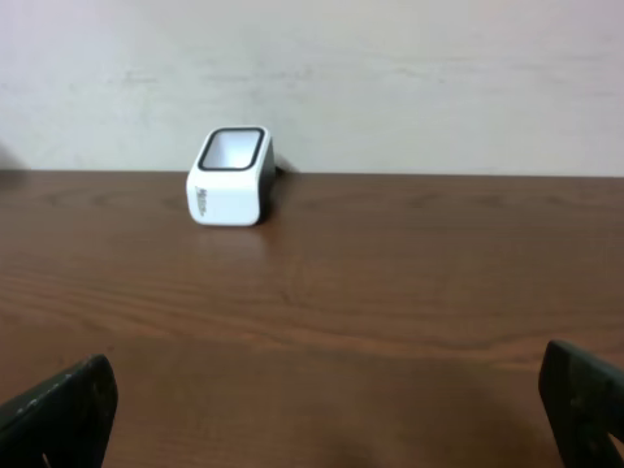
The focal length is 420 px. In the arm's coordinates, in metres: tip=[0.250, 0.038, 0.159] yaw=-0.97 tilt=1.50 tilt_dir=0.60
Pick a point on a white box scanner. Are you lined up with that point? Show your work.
White box scanner: pixel (232, 176)
Where the gripper would land if lowered vertically: below the picture
Offset right in the picture ≈ -0.104 m
Offset up in the picture ≈ 0.377 m
Picture right, in the arm's axes = (cos(yaw), sin(yaw)) = (cos(-0.97), sin(-0.97)) = (0.565, -0.825)
Picture up, in the arm's axes = (-sin(yaw), cos(yaw)) = (0.825, 0.565)
Move = offset right · picture right + offset up · picture up = -0.104 · (0.565, -0.825) + 0.377 · (0.825, 0.565) = (0.252, 0.299) m
New position = tip + move = (0.250, 0.038) + (0.252, 0.299) = (0.502, 0.337) m
Distance to move = √(0.252² + 0.299²) = 0.391 m
Lined up (within 0.02 m)? 0.391 ≥ 0.02, so no
